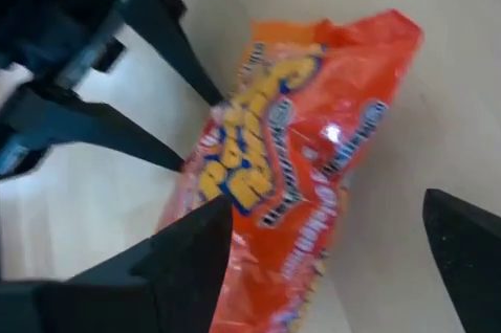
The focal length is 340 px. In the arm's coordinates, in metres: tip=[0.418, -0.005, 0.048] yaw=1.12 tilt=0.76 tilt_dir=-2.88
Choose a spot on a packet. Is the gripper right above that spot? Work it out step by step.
Packet: at (292, 165)
Spot straight below the gripper: (374, 215)
Error right in the picture ≈ -0.015 m
Error up in the picture ≈ 0.017 m
Picture right, in the arm's axes = (cos(yaw), sin(yaw)) = (cos(1.12), sin(1.12)) = (0.436, 0.900)
Picture up, in the arm's axes = (-sin(yaw), cos(yaw)) = (-0.900, 0.436)
Move = error right × picture right + error up × picture up = -0.015 × (0.436, 0.900) + 0.017 × (-0.900, 0.436) = (-0.022, -0.006) m
New position = tip + move = (0.418, -0.005) + (-0.022, -0.006) = (0.396, -0.011) m
Length of the move = √((-0.022)² + (-0.006)²) = 0.023 m
Lined up (within 0.02 m)? 0.023 ≥ 0.02, so no
